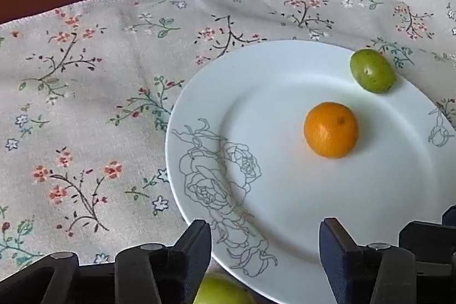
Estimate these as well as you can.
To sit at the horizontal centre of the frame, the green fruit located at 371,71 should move left.
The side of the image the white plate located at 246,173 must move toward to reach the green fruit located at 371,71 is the right.
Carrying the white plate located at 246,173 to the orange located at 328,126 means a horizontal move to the right in the frame.
